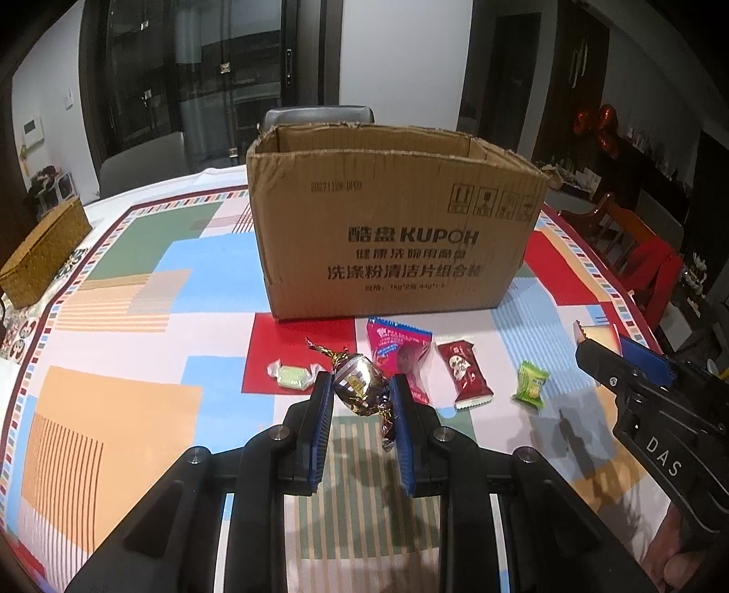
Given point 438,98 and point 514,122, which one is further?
point 514,122

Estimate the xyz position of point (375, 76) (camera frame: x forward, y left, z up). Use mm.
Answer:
(939, -65, 1050)

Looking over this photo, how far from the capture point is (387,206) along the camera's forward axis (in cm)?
17.8

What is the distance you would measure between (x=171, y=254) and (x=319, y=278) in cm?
26.4

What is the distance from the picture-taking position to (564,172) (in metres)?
1.667

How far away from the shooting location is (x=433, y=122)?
1114mm

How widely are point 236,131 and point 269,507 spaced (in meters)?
1.628

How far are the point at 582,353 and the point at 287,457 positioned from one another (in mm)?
158

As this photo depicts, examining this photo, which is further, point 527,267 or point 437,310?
point 527,267

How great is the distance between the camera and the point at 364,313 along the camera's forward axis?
0.831ft

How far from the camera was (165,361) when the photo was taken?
0.696 ft

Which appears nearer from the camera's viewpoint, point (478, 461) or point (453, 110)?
point (478, 461)

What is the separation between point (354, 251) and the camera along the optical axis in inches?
7.92

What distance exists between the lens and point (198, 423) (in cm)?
17.9

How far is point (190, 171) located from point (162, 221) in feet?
1.168

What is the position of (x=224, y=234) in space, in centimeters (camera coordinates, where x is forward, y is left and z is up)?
(35.5, 19.5, 10.7)

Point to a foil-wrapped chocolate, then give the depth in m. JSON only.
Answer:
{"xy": [358, 381], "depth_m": 0.113}

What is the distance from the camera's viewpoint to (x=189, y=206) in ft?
1.401
